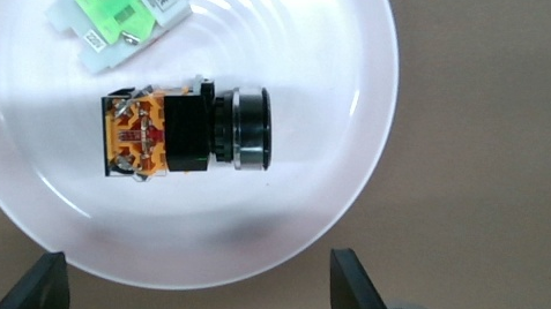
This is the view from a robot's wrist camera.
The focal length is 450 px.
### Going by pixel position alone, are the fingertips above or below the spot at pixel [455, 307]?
above

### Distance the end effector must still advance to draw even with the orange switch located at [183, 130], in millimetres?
around 17 mm

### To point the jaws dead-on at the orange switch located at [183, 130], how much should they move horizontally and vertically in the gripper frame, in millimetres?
left: 7 mm, then up: 45 mm

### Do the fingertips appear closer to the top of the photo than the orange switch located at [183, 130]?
no

